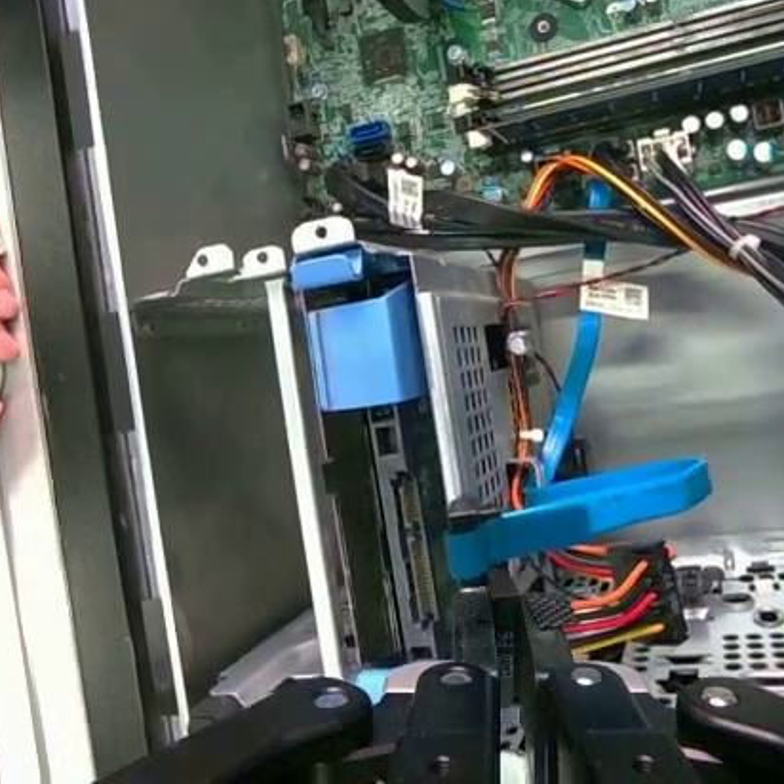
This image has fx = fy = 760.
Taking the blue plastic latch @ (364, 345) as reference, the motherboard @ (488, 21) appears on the right side in the photo.
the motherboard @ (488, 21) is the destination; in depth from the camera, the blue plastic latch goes farther
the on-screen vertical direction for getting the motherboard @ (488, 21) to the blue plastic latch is down
